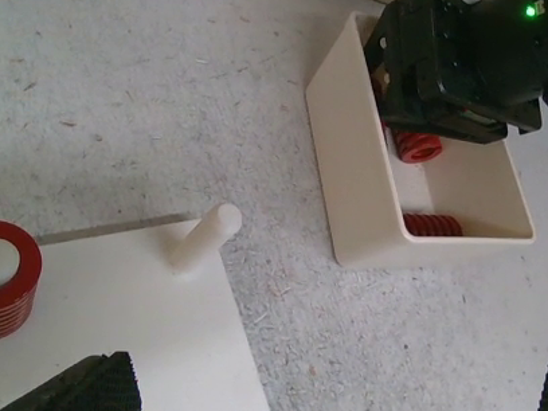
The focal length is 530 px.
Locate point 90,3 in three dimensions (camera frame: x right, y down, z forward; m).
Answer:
(-0.105, -0.117, 0.317)

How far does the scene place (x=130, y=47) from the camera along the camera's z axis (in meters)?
0.316

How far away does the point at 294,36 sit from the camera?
1.243ft

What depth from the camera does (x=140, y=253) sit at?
25.2 centimetres

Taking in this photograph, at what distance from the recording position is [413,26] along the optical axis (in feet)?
0.845

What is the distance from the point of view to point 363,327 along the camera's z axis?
306mm

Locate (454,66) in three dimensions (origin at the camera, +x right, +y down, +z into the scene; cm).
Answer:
(8.8, -6.8, 24.6)

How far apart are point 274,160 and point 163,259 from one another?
10.2 centimetres

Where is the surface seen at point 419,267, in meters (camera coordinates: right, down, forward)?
(0.098, 0.042, 0.343)

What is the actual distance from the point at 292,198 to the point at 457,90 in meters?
0.120

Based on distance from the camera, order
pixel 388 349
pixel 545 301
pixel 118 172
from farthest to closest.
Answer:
1. pixel 545 301
2. pixel 388 349
3. pixel 118 172

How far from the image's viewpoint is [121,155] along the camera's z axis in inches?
11.14

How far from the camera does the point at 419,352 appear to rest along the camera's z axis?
31.6cm

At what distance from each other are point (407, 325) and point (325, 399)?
0.076 meters

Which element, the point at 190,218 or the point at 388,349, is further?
the point at 388,349

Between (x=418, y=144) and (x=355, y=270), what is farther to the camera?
(x=418, y=144)

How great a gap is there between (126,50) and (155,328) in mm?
165

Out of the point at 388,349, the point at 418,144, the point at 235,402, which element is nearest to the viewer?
the point at 235,402

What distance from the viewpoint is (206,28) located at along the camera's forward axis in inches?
13.62

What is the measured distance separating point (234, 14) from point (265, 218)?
0.491 feet

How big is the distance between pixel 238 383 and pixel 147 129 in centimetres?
14.4

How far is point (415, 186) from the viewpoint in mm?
370
